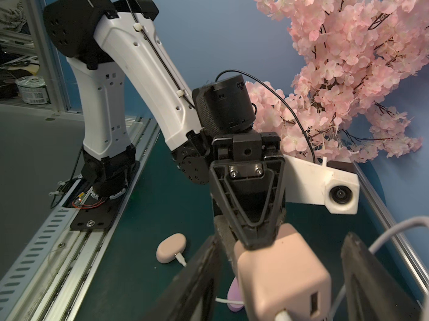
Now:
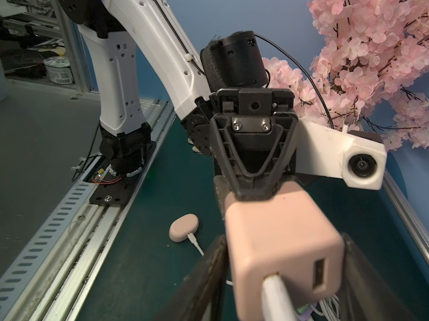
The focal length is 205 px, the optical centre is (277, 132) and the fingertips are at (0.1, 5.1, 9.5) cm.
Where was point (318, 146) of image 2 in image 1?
[303, 178]
